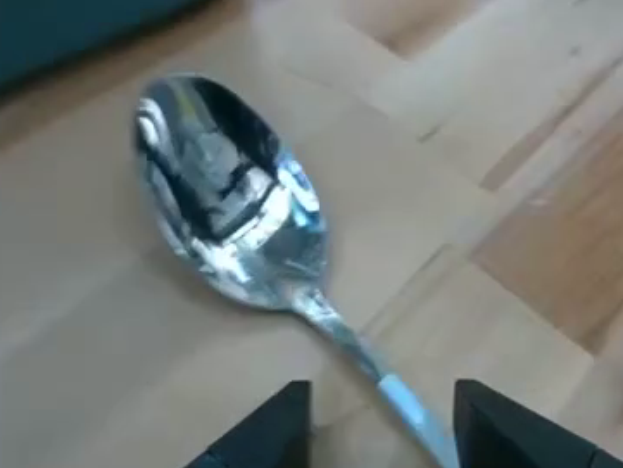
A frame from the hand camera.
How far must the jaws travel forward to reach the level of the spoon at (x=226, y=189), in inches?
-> 0.6 in
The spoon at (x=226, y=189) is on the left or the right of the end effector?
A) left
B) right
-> A)
